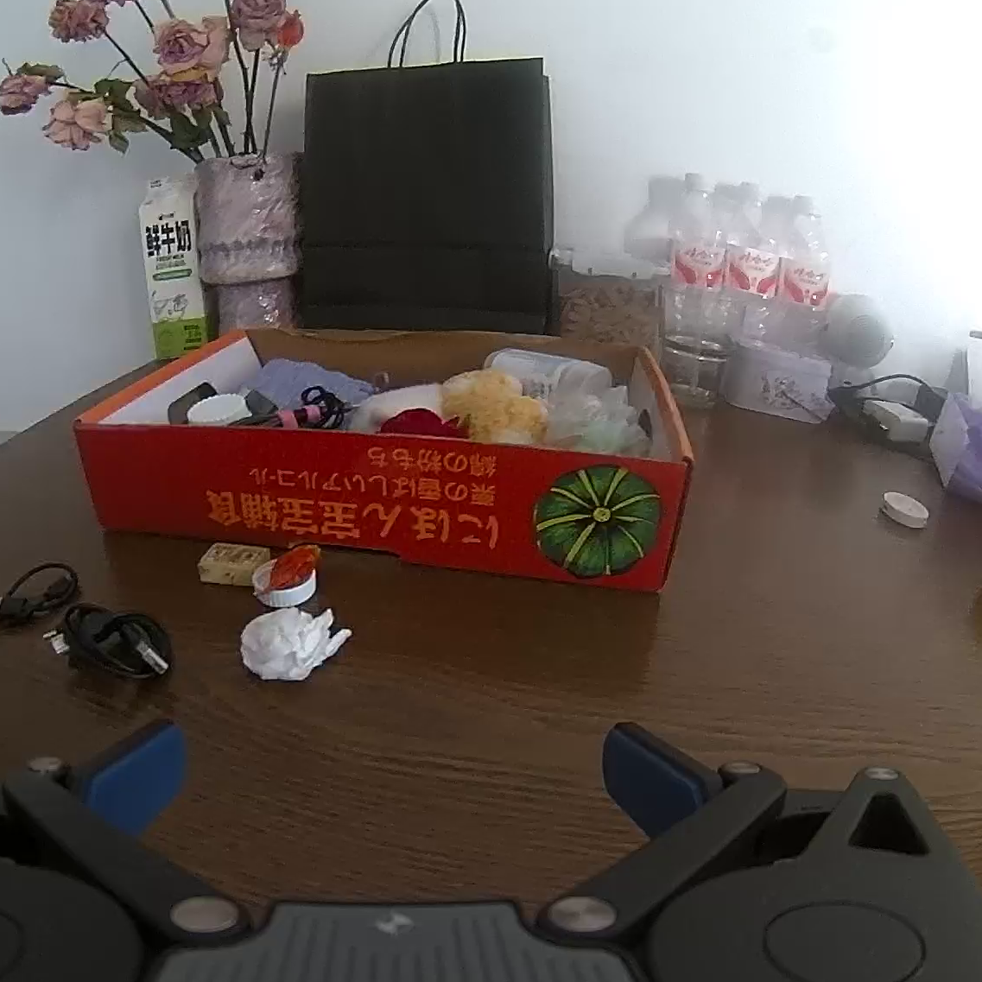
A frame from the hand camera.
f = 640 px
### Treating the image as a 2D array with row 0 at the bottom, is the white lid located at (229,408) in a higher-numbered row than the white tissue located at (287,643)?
yes

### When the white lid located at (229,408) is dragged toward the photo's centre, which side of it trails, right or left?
left

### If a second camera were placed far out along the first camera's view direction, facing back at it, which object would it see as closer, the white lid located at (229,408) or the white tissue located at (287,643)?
the white lid

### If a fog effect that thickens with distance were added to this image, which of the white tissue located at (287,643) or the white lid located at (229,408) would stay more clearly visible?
the white tissue

